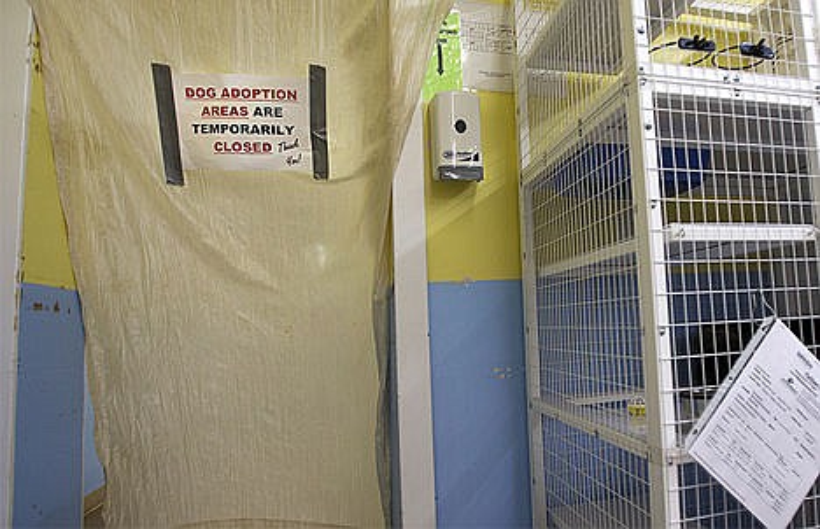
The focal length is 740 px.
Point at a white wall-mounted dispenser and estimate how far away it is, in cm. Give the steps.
Position in the image: (456, 137)
Opposite edges: (451, 91), (459, 179)
Apparent size = √((459 - 451)² + (179 - 91)²) = 88 px
Actual size ≈ 22.0 cm
Distance = focal length × actual size / apparent size = 740 × 22.0 / 88 = 185.0 cm
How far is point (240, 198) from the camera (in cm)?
152.3
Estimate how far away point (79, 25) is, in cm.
148.5
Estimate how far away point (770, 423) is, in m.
1.38
